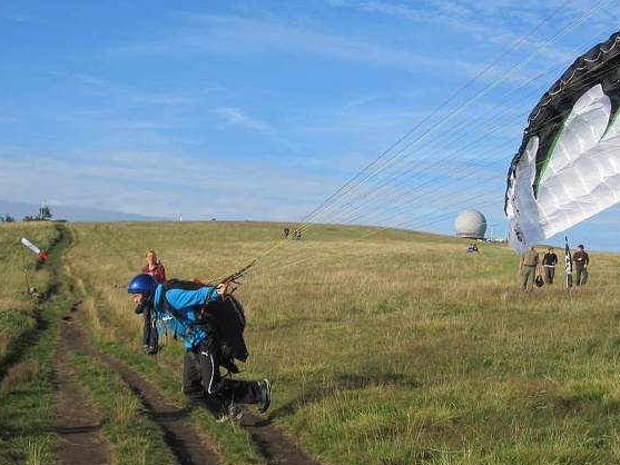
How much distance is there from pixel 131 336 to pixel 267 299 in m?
5.39

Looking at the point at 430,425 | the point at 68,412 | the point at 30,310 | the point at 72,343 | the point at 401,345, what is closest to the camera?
the point at 430,425

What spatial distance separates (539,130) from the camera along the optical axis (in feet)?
32.2

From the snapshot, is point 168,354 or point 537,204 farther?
point 168,354

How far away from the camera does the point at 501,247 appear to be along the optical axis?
62847 mm

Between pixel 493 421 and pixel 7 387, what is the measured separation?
261 inches

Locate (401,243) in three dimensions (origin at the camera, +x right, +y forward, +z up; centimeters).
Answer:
(824, 6611, -95)

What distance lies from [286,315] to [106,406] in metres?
8.61

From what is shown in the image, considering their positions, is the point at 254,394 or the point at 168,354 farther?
the point at 168,354

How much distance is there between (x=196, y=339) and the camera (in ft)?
27.5

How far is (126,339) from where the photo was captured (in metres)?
16.1

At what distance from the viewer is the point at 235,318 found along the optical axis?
8.50 m

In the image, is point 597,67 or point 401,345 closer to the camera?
point 597,67

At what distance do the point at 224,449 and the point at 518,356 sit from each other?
520cm

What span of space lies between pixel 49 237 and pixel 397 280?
144ft

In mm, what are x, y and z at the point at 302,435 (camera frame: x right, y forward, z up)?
(-81, 7743, -2136)

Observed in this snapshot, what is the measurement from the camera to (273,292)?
77.3 ft

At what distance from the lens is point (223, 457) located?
7081mm

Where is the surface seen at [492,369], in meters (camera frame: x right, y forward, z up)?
(2.47, 9.91, -1.86)

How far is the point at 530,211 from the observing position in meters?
10.3

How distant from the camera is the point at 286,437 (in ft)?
25.6

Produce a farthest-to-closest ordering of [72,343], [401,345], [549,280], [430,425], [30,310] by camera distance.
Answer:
[549,280]
[30,310]
[72,343]
[401,345]
[430,425]

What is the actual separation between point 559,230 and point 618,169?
119cm
